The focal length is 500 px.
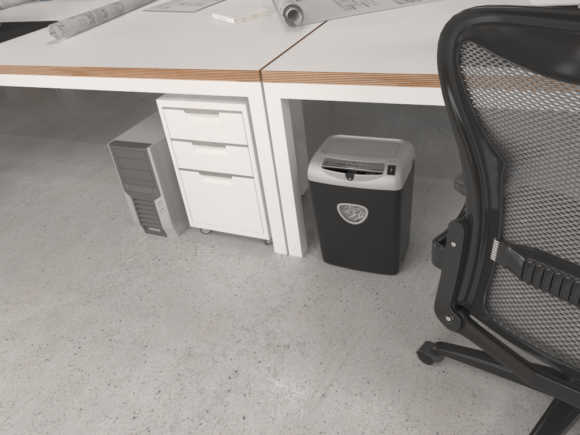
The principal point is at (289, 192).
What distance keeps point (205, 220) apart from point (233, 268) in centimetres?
26

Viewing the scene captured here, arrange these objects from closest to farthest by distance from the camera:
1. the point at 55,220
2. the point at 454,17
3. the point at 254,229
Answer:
the point at 454,17 → the point at 254,229 → the point at 55,220

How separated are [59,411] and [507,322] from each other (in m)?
1.31

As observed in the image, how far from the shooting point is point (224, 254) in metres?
2.10

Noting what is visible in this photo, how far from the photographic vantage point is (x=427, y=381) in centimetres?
146

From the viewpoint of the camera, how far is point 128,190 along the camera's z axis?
2.17 m

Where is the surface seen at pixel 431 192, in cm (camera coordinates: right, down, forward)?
(65, 0, 230)

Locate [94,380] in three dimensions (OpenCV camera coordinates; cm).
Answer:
(-62, 60, 161)

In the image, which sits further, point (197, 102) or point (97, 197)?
point (97, 197)

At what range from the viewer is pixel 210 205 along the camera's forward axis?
6.79 feet

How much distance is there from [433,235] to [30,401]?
5.07ft

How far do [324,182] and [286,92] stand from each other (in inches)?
13.0

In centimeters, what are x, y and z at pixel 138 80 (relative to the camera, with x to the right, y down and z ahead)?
(-57, -42, 187)

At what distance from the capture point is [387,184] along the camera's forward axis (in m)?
1.63

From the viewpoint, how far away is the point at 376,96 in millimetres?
1519

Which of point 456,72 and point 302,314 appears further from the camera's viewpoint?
point 302,314

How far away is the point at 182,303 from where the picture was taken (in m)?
1.87

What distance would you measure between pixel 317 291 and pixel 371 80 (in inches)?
30.9

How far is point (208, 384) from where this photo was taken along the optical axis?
1.54m

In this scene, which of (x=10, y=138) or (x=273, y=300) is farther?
(x=10, y=138)

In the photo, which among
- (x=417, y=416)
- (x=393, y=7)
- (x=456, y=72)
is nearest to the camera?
(x=456, y=72)

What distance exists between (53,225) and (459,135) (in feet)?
6.99

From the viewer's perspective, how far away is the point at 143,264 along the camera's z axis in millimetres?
2101
